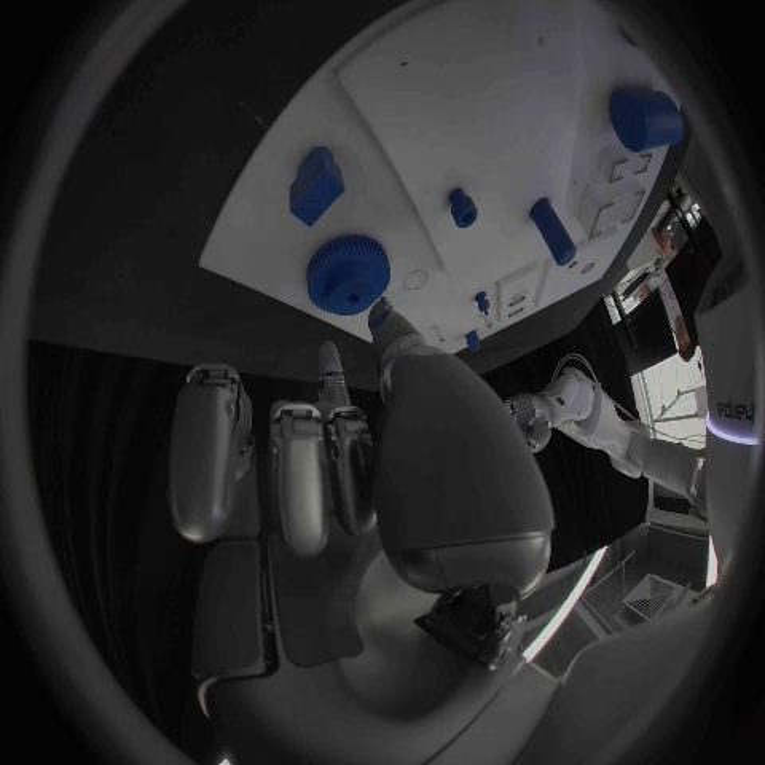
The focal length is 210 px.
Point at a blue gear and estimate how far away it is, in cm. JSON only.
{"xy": [349, 273], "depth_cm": 12.7}
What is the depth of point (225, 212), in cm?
8.1
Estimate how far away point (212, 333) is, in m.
0.159
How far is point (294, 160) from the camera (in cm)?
7.4
